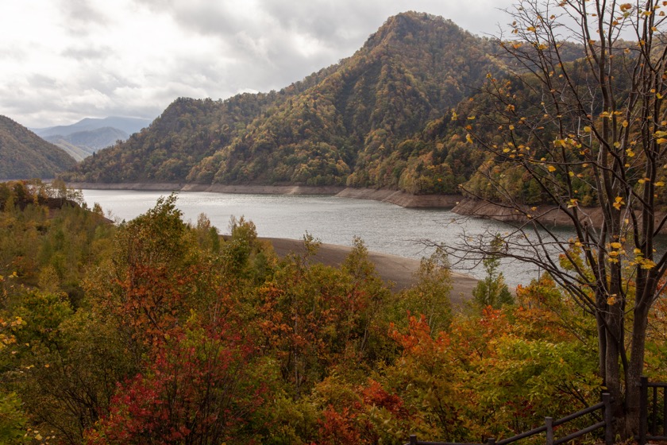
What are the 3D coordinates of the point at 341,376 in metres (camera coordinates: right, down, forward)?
(0.33, 6.05, 17.62)

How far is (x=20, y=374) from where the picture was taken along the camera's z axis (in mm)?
16234

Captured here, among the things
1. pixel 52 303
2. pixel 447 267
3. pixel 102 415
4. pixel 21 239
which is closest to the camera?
pixel 447 267

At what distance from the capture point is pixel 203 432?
971cm

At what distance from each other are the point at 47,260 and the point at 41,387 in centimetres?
3679

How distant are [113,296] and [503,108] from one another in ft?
52.3

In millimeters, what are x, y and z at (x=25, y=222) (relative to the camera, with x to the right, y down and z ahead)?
(-46986, -61, 68312)

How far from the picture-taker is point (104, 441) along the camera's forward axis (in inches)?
396

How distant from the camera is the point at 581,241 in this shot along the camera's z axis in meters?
8.12

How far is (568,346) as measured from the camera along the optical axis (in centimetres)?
907

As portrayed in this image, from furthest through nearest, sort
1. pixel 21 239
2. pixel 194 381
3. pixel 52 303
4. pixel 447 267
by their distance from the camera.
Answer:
pixel 21 239
pixel 52 303
pixel 194 381
pixel 447 267

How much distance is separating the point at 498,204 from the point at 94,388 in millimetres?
15336

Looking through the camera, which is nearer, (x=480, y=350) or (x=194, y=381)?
(x=194, y=381)

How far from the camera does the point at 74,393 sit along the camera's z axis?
1602cm

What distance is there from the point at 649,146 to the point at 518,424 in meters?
6.21

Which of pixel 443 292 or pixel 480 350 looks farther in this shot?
pixel 443 292

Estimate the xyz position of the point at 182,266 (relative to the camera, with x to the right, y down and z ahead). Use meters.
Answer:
(-6.94, 2.02, 20.53)

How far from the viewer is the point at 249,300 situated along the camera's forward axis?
23078 mm

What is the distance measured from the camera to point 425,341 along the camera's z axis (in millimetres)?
10930

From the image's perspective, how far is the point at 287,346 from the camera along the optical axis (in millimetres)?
19812

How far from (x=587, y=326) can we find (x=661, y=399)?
205cm

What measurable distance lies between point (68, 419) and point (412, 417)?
14.0m

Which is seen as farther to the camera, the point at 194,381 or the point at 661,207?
the point at 661,207
